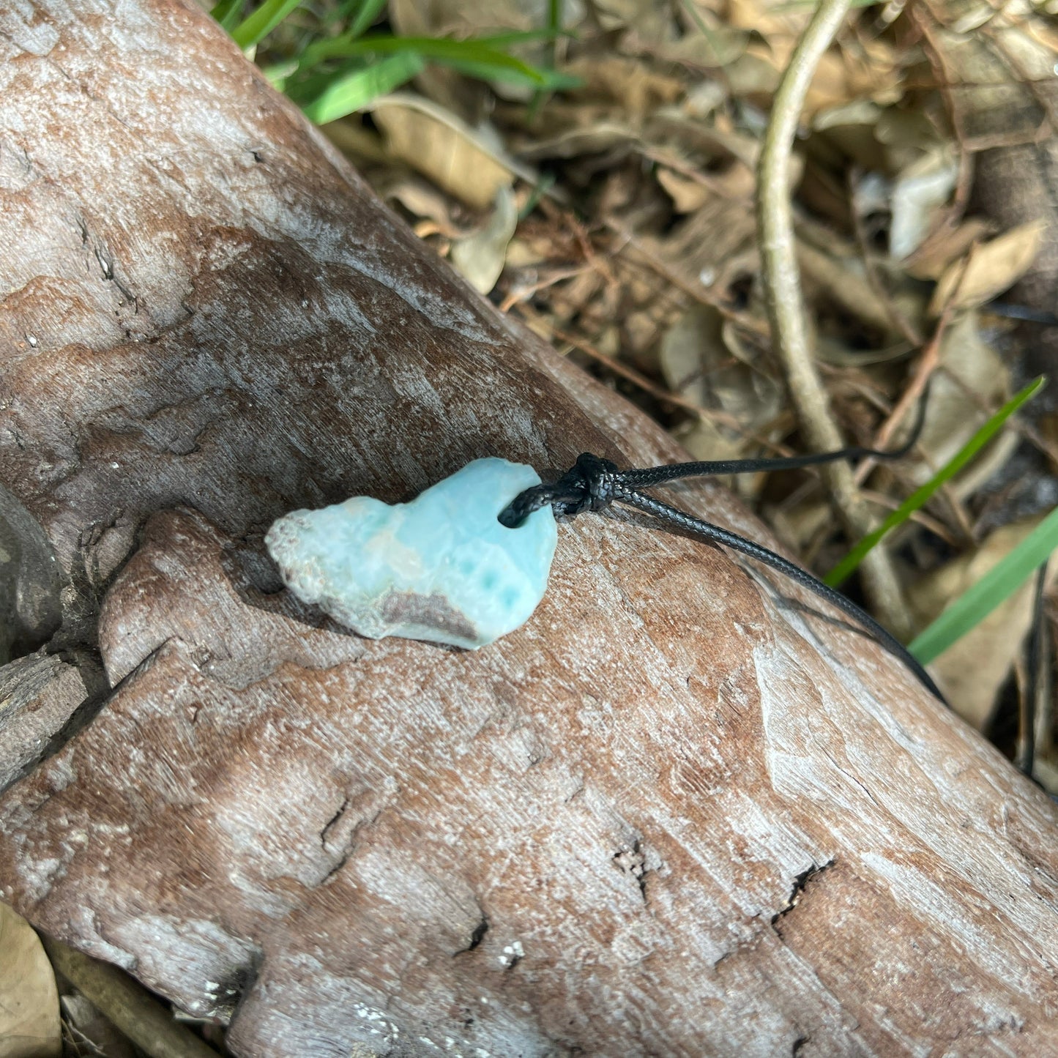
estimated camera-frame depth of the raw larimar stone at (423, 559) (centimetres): 15
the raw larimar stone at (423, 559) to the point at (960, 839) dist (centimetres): 8
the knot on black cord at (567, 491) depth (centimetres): 16
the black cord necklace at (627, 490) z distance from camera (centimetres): 16
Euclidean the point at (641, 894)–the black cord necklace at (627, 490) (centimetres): 5
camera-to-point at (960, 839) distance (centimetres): 17
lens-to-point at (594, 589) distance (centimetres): 16
